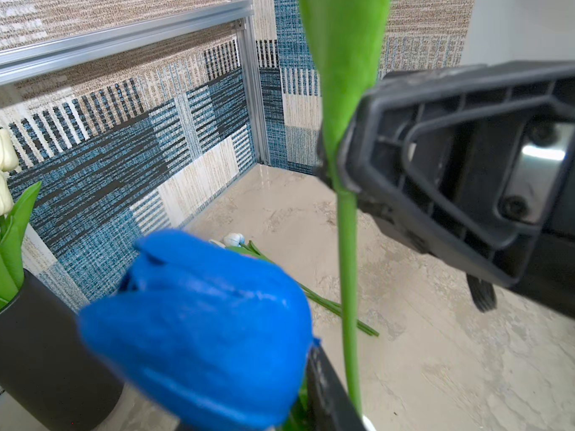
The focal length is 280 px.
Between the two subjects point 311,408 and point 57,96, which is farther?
point 57,96

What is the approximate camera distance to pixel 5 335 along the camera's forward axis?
0.258 metres

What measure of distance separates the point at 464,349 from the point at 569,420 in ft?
0.353

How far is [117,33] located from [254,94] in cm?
41.6

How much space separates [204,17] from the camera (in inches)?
20.04

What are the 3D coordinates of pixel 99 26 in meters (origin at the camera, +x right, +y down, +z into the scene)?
(-0.296, -0.278, 0.410)

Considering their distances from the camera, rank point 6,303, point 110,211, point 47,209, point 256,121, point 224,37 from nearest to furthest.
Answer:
1. point 6,303
2. point 47,209
3. point 110,211
4. point 224,37
5. point 256,121

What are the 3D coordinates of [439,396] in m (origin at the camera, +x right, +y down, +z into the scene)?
(0.187, 0.210, 0.382)

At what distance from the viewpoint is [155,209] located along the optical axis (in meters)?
0.598

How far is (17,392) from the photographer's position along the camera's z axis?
0.958ft

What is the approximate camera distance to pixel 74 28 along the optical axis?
0.383m

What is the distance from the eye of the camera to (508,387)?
386mm

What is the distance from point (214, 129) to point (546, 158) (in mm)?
686

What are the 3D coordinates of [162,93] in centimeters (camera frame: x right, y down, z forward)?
(-25.4, -23.2, 54.3)

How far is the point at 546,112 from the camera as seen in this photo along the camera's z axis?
0.084m

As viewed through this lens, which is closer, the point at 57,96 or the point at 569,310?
the point at 569,310

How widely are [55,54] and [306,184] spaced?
54.8 cm

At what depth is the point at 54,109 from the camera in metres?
0.394

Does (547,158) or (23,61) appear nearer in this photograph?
(547,158)

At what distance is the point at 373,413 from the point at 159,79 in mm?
617

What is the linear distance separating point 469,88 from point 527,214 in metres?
0.045

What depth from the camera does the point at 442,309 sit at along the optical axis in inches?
18.39

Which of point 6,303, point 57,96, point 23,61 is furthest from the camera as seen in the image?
point 57,96
